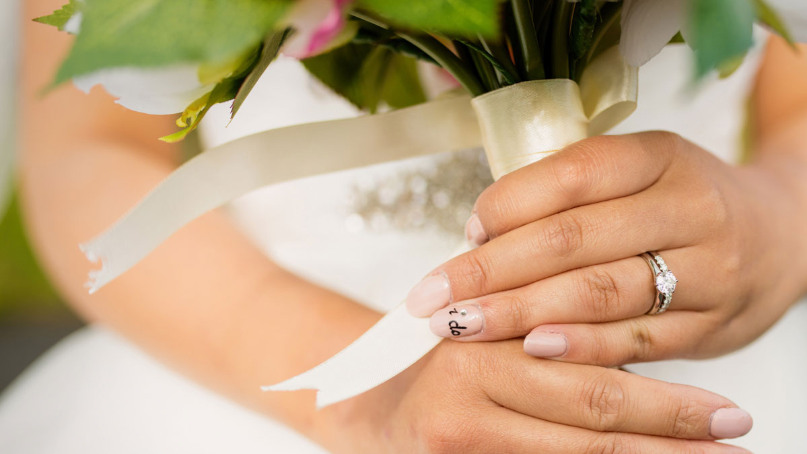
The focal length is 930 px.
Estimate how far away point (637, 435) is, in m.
0.345
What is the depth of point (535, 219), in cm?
33.3
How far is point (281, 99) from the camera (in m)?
0.526
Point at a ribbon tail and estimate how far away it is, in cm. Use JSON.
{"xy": [272, 169], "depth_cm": 36.0}
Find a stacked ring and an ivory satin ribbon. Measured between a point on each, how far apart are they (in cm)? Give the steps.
Stacked ring: at (660, 282), depth ~ 34.4 cm
Ivory satin ribbon: at (363, 145), depth ~ 36.7 cm
Difference across the image ~ 12.7 cm
Depth difference = 36.7 - 34.4 = 2.3 cm
Distance = sqrt(difference across the image**2 + depth difference**2) = sqrt(12.7**2 + 2.3**2) = 12.9 cm
